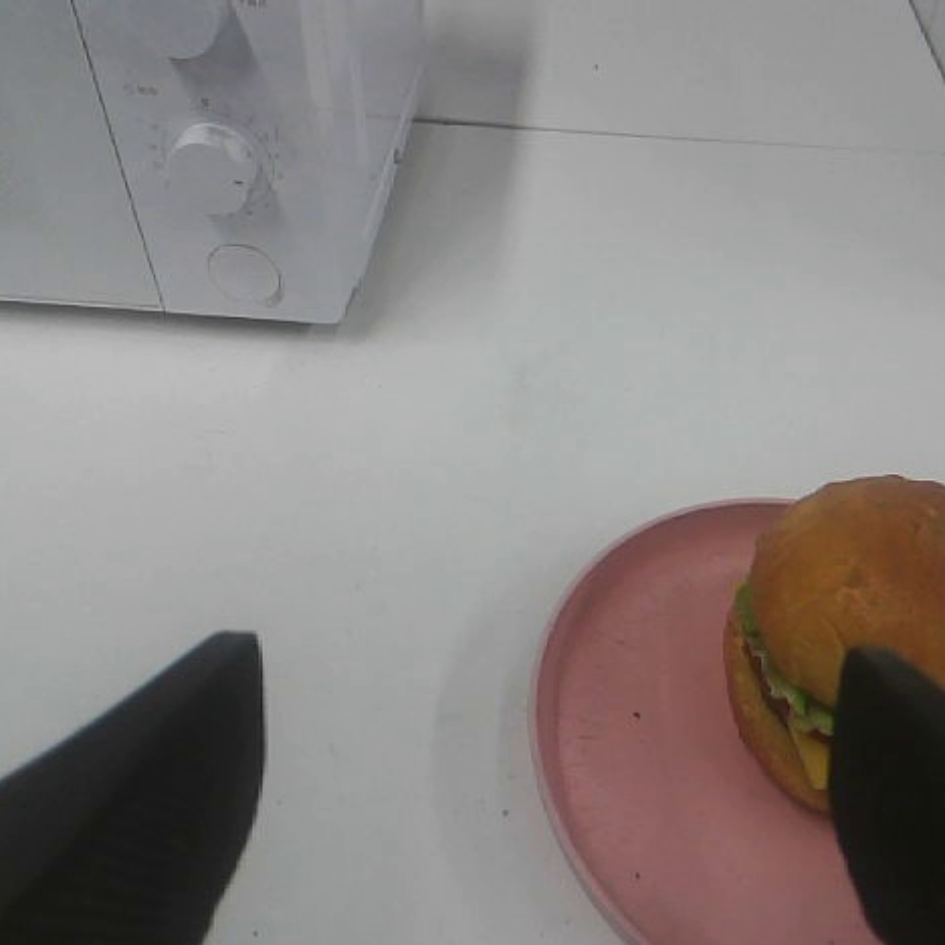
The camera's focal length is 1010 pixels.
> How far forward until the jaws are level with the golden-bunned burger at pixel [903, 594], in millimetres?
178
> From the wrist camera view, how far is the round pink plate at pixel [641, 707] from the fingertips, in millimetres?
286
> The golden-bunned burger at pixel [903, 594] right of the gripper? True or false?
true
